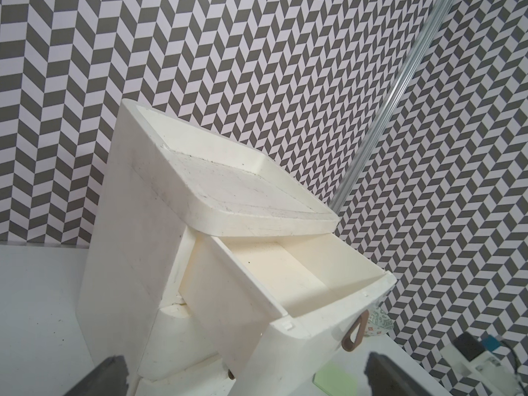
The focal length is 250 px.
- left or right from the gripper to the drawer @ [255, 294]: right
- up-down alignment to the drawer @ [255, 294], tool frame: down 3 cm
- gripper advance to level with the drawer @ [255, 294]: 6 cm
